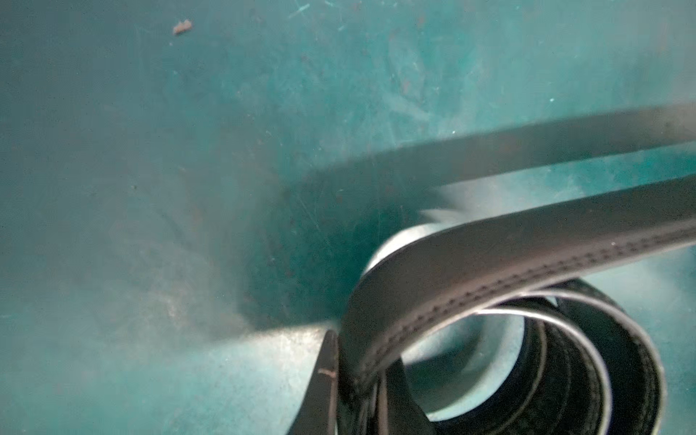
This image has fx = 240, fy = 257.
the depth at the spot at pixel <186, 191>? Approximately 9.2 cm.
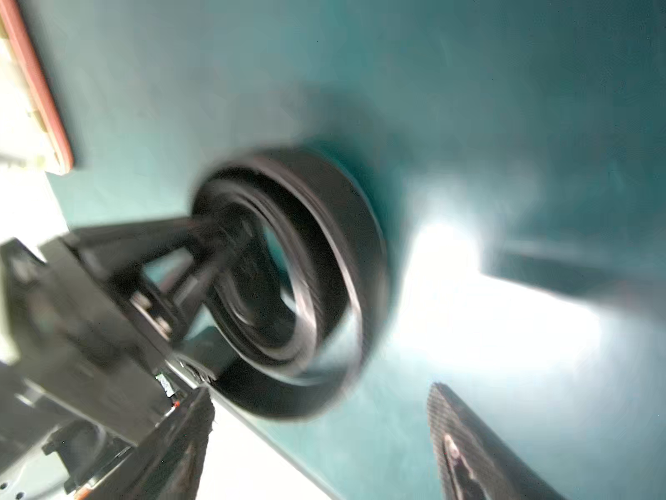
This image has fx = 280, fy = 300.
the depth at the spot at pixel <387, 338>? Approximately 16.7 cm.
